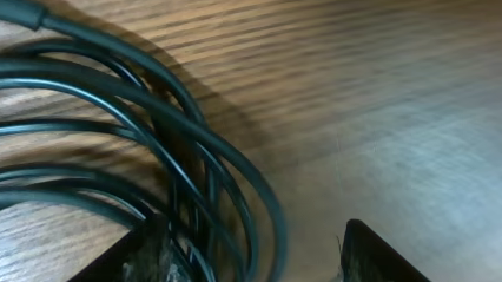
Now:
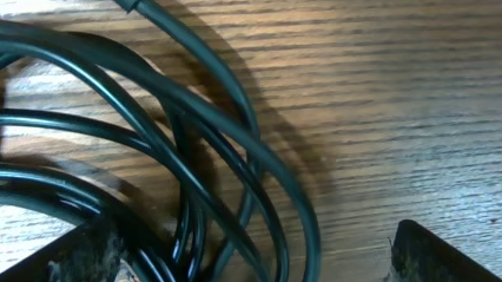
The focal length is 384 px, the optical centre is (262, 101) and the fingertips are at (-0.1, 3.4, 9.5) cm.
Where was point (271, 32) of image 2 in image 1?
[163, 34]
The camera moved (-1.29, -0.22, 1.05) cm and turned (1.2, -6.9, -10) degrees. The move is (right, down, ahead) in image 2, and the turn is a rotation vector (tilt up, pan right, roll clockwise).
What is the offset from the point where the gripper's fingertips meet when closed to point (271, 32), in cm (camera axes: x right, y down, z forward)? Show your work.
In image 1: (163, 34)
Lens distortion: small
With the camera's turn undone = (163, 34) rotated by (-1.2, 6.9, 10) degrees = (223, 32)
Parallax in x = 223 − 271 = -48 px
Pixels from centre = 223 − 262 = -39 px
Depth = (focal length × move right − pixels from centre × move ahead) ÷ parallax = (384 × (-1.29) − (-39) × 1.05) ÷ (-48) = (-495.36 − (-40.95)) ÷ (-48) = -454.41 ÷ (-48) = 9.5 cm
Right of the camera = (x − centre x) × depth ÷ focal length = (271 − 262) × 9.5 ÷ 384 = 0.2 cm
Down from the camera = (y − centre y) × depth ÷ focal length = (32 − 101) × 9.5 ÷ 384 = -1.7 cm
From the fingertips = (right, down, depth) − fingertips = (0.2, -1.7, 9.5) − (-0.1, 3.4, 9.5) = (0.3, -5.1, 0.0) cm
Between the fingers? no
